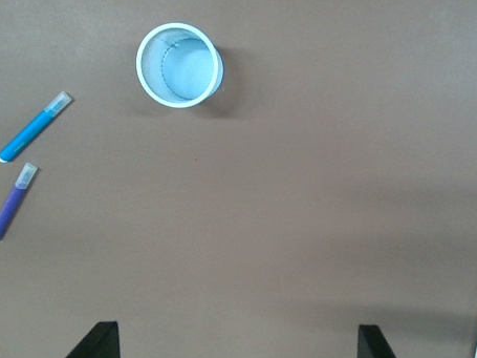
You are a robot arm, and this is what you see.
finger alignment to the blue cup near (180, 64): 4.0in left, 6.9in up
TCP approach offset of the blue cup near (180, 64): 15.5in
